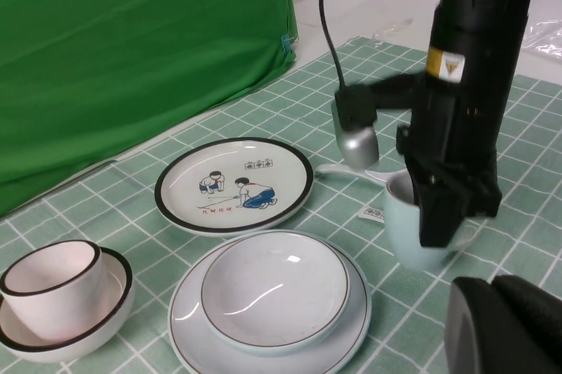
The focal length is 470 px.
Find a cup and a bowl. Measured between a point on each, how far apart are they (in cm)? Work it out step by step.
Cup: pixel (54, 289), depth ≈ 35.4 cm
Bowl: pixel (276, 278), depth ≈ 44.6 cm
Offset in the image plane ≈ 16.1 cm
Depth offset = 44.6 − 35.4 = 9.2 cm
Total distance = √(offset in the image plane² + depth offset²) = √(16.1² + 9.2²) = 18.5 cm
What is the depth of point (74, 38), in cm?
57.9
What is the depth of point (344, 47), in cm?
92.2
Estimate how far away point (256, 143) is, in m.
0.632
